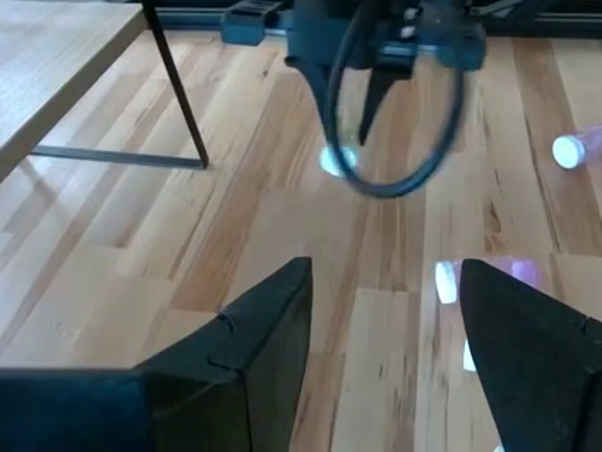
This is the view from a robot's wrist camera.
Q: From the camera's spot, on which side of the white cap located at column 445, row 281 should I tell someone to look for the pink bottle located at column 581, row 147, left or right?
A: right
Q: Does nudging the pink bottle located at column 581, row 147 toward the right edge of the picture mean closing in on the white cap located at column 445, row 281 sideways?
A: no
